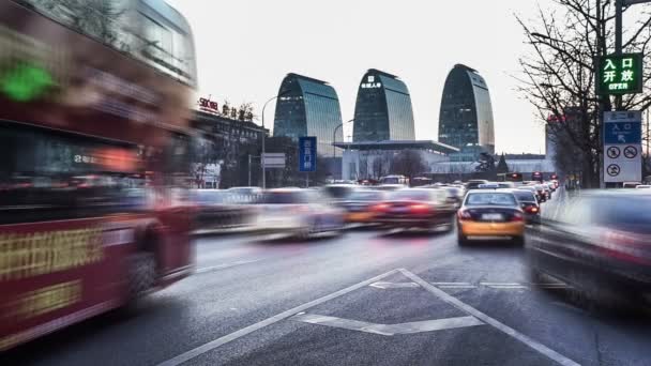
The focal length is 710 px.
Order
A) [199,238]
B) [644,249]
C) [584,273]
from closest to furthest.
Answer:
[644,249], [584,273], [199,238]

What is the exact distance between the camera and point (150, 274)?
8.84 m

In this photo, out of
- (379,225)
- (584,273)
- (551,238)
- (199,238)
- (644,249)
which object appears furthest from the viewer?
(379,225)

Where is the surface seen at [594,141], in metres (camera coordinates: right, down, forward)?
(11.26, -1.72, 29.72)

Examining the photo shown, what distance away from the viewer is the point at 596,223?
8531 mm

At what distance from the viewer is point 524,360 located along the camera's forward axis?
241 inches

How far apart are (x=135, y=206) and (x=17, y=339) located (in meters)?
2.57

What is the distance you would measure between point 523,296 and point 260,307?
3.64 meters

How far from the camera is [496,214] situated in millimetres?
18281

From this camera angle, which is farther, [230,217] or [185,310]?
[230,217]

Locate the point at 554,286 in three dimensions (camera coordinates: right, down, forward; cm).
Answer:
(348, 157, 1083)

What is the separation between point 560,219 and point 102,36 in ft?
21.7

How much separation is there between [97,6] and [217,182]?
226 ft

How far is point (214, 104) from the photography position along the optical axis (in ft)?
198

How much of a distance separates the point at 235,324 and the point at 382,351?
1.96 m

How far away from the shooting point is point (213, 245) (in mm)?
19812

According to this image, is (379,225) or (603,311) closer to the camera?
(603,311)

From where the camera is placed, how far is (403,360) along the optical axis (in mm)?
6145

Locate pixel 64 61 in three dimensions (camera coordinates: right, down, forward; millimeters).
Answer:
(-2443, -1139, 6660)

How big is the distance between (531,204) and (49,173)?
79.3 ft

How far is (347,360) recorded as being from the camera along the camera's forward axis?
243 inches

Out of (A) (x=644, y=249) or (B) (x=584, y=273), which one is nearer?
(A) (x=644, y=249)

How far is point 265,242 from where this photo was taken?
20.3 meters
